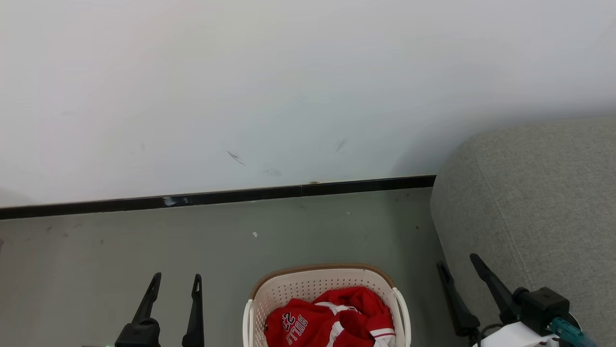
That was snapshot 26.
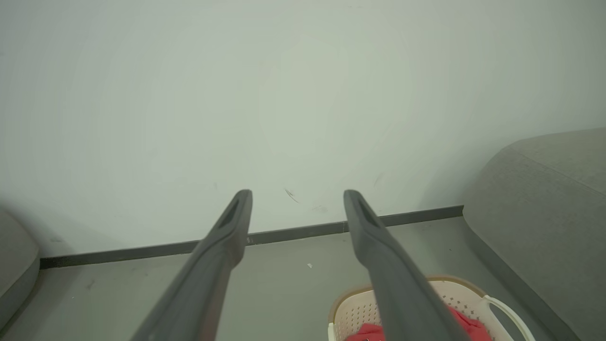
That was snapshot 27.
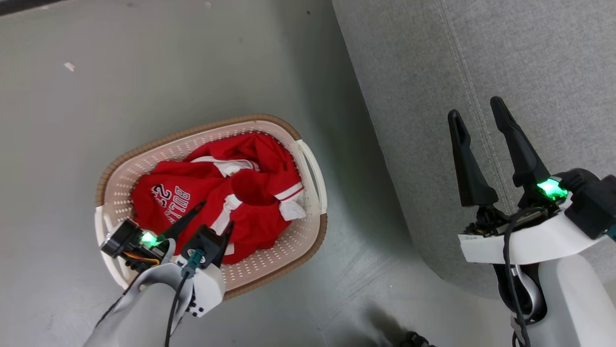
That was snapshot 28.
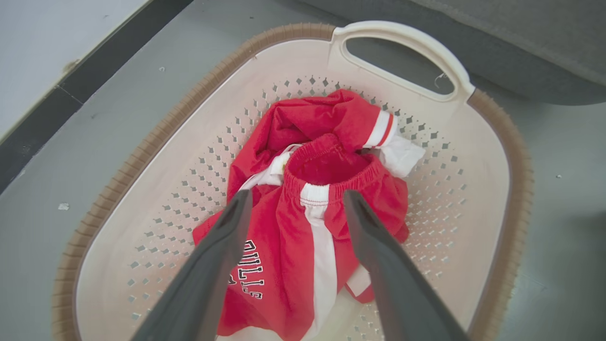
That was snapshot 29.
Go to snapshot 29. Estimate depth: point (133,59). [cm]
37.0 centimetres
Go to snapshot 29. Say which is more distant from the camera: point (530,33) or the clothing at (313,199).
Point (530,33)
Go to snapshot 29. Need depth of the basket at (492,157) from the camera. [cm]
15.8 centimetres
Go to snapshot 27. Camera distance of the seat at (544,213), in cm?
38.9 centimetres
